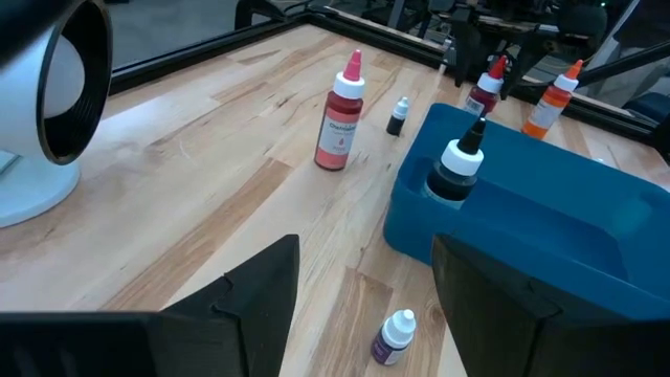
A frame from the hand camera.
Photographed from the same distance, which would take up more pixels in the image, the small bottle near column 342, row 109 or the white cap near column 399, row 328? the small bottle
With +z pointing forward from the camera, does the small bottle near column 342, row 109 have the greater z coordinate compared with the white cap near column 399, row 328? yes
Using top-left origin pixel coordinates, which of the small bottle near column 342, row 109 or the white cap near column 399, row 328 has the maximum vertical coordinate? the white cap
